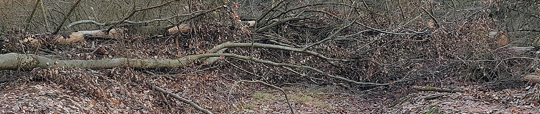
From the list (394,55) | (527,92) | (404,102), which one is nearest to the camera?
(527,92)

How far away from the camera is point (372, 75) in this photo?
37.0ft

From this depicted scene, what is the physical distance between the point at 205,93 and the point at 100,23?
2476 mm

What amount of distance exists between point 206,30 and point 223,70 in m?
0.84

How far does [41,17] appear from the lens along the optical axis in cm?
1098

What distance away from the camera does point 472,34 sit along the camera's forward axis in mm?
10675

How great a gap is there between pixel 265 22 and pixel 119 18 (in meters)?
3.06

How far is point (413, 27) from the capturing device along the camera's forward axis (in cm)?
1168

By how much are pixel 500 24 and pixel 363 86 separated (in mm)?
2788

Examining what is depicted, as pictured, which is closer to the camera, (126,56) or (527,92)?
(527,92)

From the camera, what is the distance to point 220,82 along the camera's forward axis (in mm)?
10353

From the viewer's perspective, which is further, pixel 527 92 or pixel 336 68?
pixel 336 68

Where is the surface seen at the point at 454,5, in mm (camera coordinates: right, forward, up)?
(5009, 16171, 1391)

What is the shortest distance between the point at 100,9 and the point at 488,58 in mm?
7278

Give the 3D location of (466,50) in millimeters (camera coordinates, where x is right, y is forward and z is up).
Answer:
(3473, 10556, 118)

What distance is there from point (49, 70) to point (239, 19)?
4.04m

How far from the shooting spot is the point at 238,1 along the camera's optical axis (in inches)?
545

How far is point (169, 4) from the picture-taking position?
1085cm

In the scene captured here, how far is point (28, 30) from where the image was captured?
1025 cm

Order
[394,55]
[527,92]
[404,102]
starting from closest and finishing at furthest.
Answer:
[527,92] → [404,102] → [394,55]

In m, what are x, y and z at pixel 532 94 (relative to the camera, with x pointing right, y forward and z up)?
(3.41, 7.78, -0.49)

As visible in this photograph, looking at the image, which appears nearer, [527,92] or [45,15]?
[527,92]

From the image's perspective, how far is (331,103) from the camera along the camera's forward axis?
10.1 meters
